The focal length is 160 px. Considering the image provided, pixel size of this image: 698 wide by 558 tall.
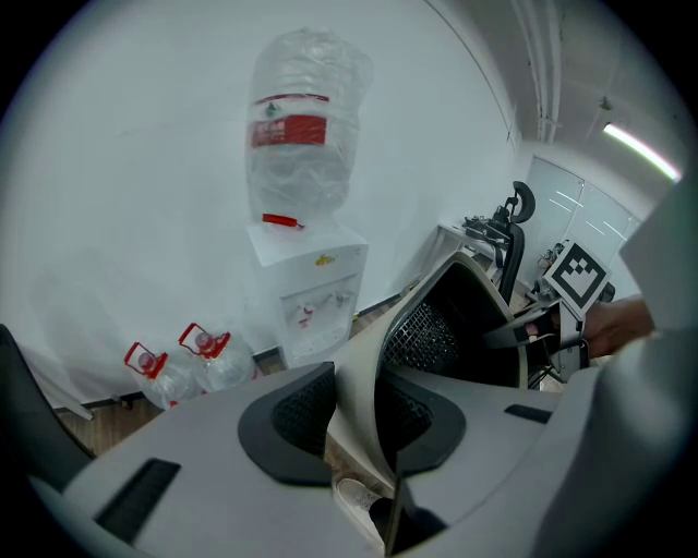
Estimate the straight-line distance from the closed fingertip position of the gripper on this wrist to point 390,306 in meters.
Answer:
1.450

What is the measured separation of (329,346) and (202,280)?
21.64 inches

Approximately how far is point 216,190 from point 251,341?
74.4 cm

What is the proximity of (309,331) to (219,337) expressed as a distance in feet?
1.116

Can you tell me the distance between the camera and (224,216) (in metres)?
0.438

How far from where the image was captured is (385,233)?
95.5cm

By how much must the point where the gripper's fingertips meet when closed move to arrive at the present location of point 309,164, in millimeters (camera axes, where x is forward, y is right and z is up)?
(177, -87, 290)

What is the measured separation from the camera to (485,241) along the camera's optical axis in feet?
3.507

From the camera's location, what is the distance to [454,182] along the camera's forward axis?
3.530 feet

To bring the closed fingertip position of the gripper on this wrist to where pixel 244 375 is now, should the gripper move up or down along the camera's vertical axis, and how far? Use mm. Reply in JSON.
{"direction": "down", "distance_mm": 348}

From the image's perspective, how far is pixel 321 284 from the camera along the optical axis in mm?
449

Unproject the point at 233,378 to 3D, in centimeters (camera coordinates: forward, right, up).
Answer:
(51.9, -45.4, -39.1)

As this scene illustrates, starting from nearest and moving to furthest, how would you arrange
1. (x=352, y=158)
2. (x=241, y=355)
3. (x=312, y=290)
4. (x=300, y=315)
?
(x=352, y=158) → (x=312, y=290) → (x=300, y=315) → (x=241, y=355)

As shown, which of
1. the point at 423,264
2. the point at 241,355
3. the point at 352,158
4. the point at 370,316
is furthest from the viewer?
the point at 423,264

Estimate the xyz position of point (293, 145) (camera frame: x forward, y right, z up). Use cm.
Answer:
(25.6, -10.5, 26.2)

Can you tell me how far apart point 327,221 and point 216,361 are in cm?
63.6

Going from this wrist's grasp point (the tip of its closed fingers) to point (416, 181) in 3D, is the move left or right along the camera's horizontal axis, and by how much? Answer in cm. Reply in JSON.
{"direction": "right", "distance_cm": 39.4}

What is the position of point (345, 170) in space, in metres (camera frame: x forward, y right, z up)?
(0.343, -0.007, 0.259)

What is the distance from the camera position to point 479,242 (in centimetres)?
106.4

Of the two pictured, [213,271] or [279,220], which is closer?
[279,220]

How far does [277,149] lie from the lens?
0.841 feet

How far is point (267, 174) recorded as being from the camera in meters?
0.288

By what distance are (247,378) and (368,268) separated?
882 millimetres

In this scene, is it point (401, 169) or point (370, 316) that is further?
point (370, 316)

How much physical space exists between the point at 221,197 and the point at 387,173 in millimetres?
713

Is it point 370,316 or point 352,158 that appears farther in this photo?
point 370,316

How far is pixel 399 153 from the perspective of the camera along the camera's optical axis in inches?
26.43
